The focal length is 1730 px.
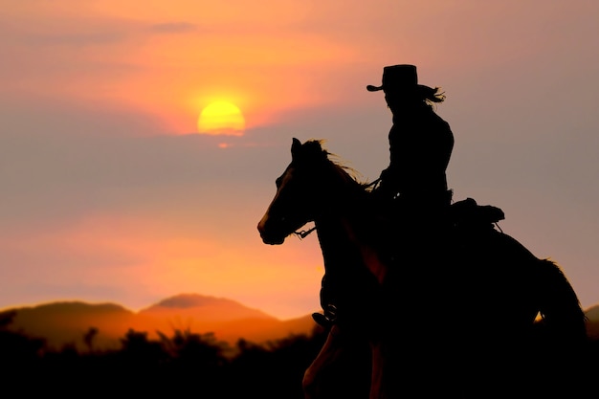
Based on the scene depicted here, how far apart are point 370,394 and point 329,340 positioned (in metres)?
1.08

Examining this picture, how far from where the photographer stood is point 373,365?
64.4 ft

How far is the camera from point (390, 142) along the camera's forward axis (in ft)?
67.7

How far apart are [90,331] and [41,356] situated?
0.76m

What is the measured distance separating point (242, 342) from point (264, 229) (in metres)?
5.00

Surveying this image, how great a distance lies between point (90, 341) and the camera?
24.2 metres

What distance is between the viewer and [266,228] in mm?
19953

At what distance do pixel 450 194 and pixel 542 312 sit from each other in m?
1.80

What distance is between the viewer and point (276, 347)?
24625mm

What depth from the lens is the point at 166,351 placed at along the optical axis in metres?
24.4

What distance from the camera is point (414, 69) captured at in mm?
20781

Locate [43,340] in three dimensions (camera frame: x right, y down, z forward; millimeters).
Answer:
(-3568, 1961, 24125)

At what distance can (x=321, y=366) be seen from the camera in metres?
20.0

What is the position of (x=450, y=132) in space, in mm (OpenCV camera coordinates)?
(1803, -801, 20703)

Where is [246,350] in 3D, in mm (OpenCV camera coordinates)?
(-753, 2143, 24531)

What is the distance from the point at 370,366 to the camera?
66.8 feet
